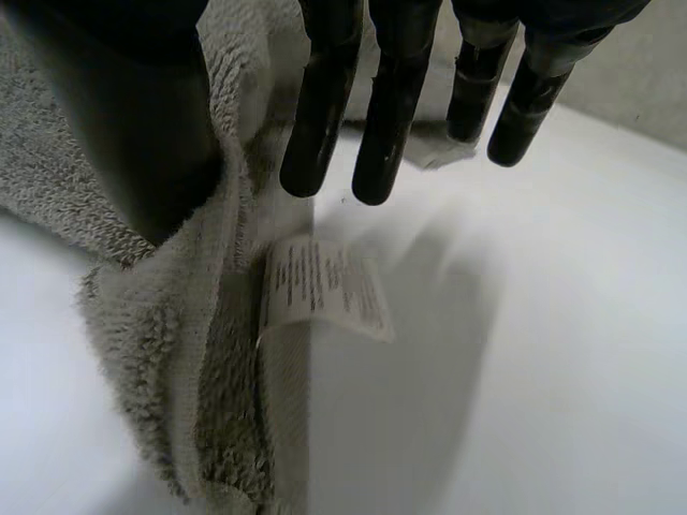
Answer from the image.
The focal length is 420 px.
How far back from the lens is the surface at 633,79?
53.3 cm

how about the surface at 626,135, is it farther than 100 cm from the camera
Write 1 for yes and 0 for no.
0

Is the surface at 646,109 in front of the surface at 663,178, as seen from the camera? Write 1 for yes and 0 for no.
0

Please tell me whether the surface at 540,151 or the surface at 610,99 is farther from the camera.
The surface at 610,99

